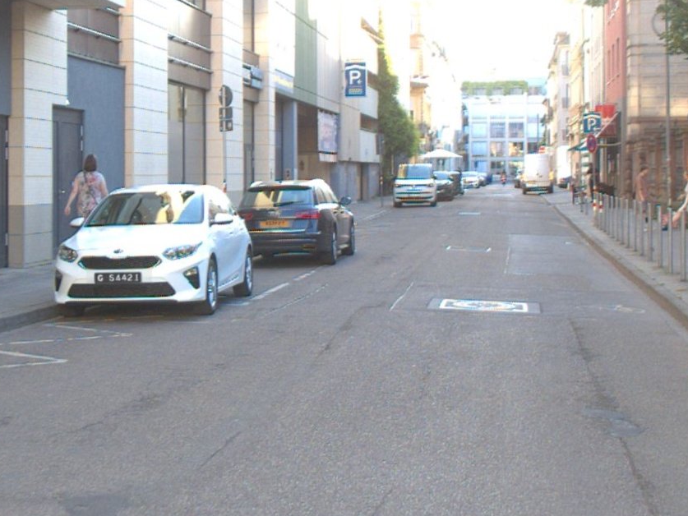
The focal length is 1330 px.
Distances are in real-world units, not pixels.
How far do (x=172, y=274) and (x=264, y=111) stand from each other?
2651 cm

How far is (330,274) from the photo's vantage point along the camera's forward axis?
20.8m

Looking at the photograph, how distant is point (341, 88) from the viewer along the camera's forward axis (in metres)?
59.5

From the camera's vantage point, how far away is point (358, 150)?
217 ft

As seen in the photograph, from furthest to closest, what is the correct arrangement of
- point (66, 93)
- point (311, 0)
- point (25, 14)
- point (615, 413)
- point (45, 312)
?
1. point (311, 0)
2. point (66, 93)
3. point (25, 14)
4. point (45, 312)
5. point (615, 413)

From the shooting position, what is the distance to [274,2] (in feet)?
135

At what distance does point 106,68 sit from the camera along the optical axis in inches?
958

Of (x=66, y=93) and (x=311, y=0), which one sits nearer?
(x=66, y=93)

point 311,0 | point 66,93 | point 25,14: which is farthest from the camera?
point 311,0

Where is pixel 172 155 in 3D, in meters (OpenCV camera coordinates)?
(-3.68, -2.08, 28.26)

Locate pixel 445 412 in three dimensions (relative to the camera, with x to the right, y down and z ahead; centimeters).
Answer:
(65, 96, 891)

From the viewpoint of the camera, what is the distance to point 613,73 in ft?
194

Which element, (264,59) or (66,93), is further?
(264,59)

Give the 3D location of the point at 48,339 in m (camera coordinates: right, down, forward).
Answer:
(-2.80, 0.75, 12.47)

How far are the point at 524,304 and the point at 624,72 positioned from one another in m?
39.2

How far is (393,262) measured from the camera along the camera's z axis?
75.9ft

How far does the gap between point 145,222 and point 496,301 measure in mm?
4307

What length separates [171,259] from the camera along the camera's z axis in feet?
47.0

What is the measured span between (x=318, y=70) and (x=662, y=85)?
13.0 meters

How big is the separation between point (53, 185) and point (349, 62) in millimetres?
39545

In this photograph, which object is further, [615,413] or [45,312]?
[45,312]

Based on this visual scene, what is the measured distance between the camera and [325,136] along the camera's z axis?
55.2 metres

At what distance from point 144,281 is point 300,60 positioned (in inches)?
1351
